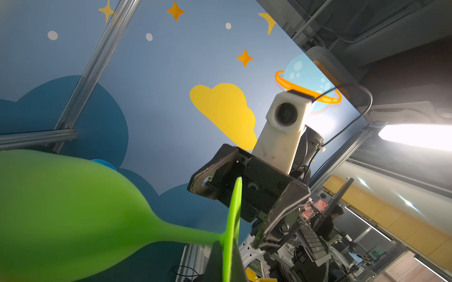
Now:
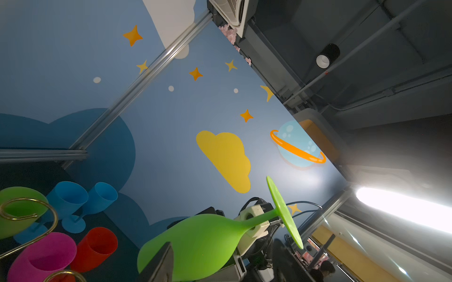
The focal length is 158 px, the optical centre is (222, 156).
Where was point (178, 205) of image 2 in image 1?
[183, 172]
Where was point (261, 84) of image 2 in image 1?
[260, 11]
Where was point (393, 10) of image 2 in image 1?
out of view
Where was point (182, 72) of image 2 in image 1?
[158, 12]
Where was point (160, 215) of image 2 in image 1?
[167, 184]
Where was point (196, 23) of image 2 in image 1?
out of view
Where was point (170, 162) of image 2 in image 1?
[166, 128]
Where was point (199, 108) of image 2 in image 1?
[187, 58]
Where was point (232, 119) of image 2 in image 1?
[228, 66]
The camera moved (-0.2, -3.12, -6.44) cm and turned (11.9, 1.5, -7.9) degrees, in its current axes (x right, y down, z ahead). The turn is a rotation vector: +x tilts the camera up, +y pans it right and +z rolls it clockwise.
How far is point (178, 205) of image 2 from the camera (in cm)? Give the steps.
Match in image 1: (183, 172)
Lens distortion: small
Corrected for the turn = (183, 172) rotated by (-11.9, -1.5, 7.9) degrees = (173, 200)
Shift in x = 173 - 178 = -5 px, too small to triangulate
Estimated depth ≈ 77.2 cm
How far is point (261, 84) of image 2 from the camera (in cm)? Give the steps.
Match in image 1: (260, 11)
Lens distortion: small, but non-square pixels can throw off triangulation
Estimated depth ≈ 75.1 cm
